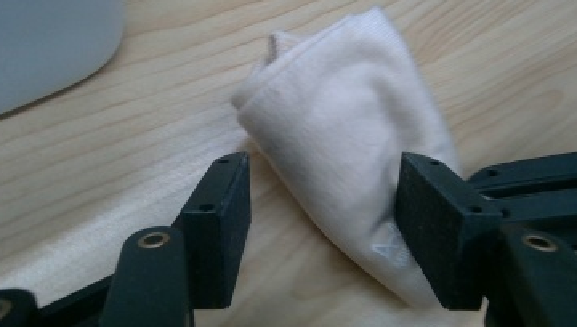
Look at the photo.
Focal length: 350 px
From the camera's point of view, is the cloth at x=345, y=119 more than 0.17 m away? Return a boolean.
false
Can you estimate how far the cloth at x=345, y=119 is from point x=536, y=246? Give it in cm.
approximately 5.3 cm
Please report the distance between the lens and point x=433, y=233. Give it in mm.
approximately 75 mm
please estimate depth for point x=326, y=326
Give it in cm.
approximately 10.1 cm
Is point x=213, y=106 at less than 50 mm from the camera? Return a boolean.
false
